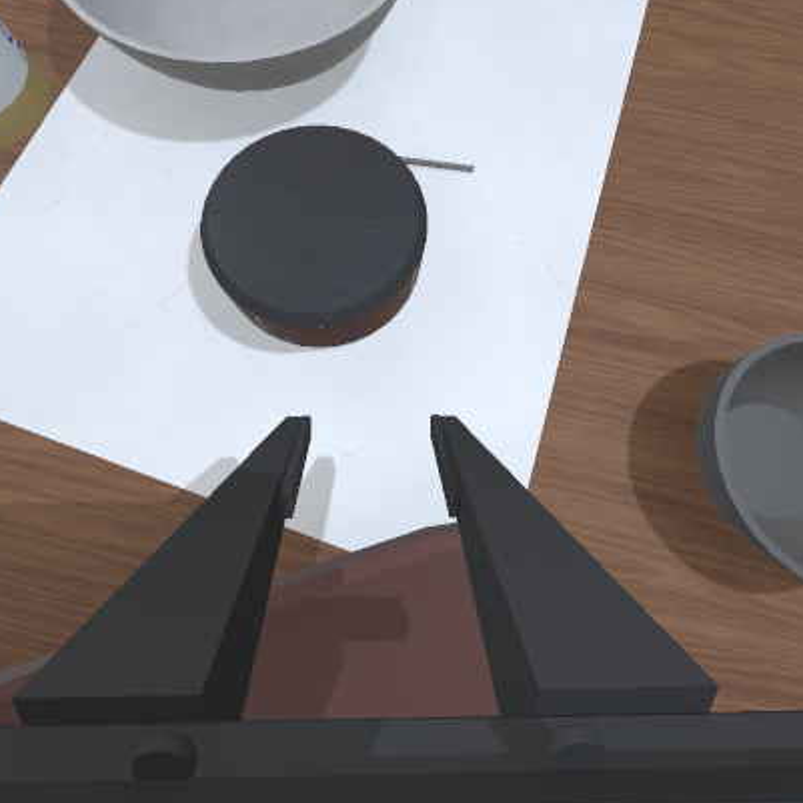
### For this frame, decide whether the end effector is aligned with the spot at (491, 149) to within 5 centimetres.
No.

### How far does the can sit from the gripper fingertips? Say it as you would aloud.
Eight centimetres.

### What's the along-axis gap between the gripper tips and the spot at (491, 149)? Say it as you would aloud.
Fourteen centimetres.

